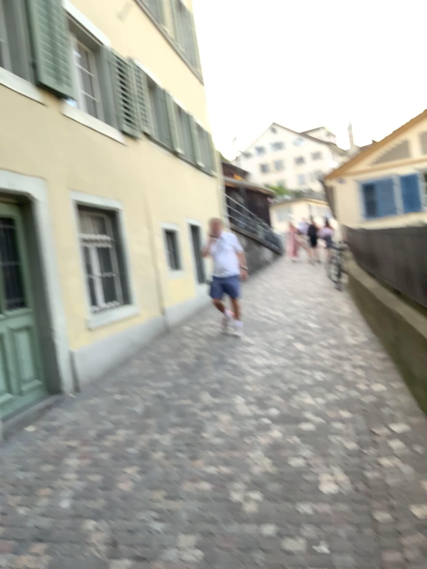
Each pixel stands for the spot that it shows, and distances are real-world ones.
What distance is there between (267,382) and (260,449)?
4.78 feet

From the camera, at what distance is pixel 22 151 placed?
16.1 ft

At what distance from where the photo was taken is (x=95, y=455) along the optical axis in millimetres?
3531

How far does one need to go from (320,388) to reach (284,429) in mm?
870

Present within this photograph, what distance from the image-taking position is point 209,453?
3.37m

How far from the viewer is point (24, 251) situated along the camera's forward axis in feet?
15.7

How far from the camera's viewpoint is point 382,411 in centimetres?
364

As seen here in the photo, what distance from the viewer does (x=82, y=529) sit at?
8.54 ft

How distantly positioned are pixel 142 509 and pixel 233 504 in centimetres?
52

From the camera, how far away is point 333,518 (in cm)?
244

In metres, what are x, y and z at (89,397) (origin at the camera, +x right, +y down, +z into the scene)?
(-1.28, 1.18, 4.89)

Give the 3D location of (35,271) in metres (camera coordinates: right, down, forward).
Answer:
(-1.83, -0.12, 4.89)

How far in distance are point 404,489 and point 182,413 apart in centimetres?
208

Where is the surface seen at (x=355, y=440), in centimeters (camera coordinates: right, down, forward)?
(96, 107, 325)

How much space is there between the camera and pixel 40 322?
4898mm

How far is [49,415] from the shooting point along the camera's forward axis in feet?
14.6

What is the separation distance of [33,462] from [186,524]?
1535 mm
